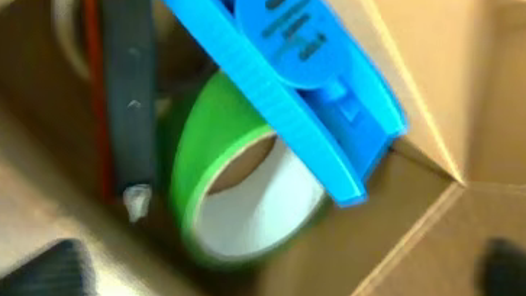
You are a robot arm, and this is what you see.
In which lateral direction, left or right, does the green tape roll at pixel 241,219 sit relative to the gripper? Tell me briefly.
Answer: Left, that's it.
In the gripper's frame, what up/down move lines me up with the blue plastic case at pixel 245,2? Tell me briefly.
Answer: It's 2.3 cm up in the gripper's frame.
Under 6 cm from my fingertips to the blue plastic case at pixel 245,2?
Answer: No.
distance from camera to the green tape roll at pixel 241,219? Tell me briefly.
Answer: Around 26.3 cm.
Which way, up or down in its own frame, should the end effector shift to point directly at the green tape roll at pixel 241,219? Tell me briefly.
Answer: Shift down.
